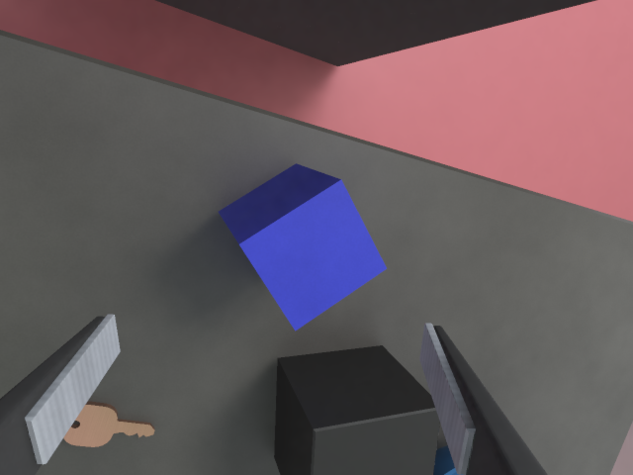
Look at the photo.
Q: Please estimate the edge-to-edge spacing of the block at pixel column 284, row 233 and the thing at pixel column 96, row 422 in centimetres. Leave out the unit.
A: 8.9
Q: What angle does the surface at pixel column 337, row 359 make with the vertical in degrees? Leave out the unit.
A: 0
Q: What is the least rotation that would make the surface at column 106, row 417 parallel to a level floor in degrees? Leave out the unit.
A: 0
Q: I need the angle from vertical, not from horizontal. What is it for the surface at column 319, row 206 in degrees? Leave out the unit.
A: 90
